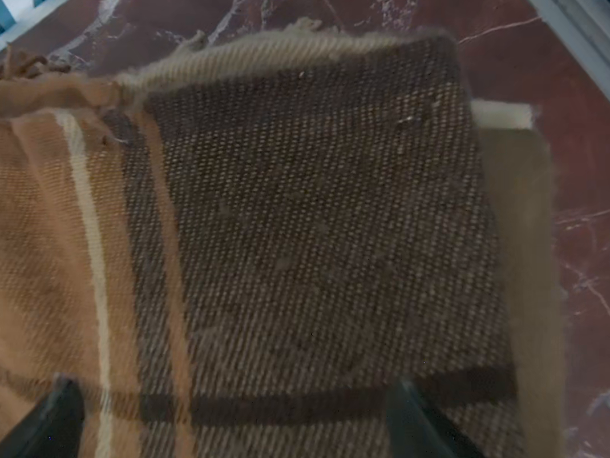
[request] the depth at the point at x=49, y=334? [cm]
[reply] 13.8 cm.
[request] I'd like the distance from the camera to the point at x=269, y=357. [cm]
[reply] 12.6 cm.
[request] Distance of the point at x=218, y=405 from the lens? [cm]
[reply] 12.7 cm.
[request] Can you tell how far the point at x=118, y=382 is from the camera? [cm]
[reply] 13.2 cm.
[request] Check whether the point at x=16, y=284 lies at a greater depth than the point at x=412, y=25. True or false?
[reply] False.
